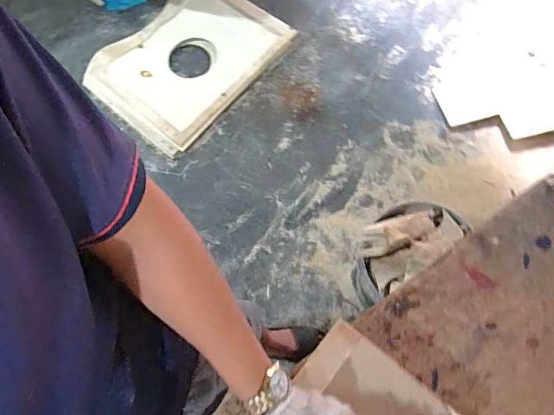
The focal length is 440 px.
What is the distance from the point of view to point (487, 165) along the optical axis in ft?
4.497

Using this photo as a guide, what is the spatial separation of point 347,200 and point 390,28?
2.221ft

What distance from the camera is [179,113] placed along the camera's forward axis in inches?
61.02

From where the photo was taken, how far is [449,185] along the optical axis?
1.378 metres

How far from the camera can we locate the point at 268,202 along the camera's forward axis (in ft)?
4.706

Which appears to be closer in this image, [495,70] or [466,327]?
[466,327]

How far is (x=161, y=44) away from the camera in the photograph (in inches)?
65.65

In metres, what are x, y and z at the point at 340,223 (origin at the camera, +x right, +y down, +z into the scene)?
(0.198, 0.046, 1.384)

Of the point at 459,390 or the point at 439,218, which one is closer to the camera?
the point at 459,390

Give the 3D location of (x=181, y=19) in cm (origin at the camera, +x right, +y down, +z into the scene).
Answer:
(-37.9, -74.4, 168.7)

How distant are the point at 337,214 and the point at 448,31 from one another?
2.544 ft

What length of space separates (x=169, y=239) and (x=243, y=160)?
44.46 inches

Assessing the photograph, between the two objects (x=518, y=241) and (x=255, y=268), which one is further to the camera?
(x=255, y=268)

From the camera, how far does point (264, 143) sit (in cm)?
150.1

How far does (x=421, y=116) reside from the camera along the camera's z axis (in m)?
1.466

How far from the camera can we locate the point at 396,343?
1.903 ft

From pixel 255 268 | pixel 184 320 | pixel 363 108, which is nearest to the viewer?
pixel 184 320

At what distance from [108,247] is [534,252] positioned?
54.3 centimetres

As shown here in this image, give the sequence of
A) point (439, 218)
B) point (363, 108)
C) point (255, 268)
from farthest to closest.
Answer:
1. point (363, 108)
2. point (255, 268)
3. point (439, 218)

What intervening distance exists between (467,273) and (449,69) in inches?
43.53

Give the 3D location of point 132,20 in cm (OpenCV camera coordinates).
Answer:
(-59.3, -77.0, 175.4)

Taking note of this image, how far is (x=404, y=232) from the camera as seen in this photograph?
3.340 ft

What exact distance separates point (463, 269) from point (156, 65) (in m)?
1.397
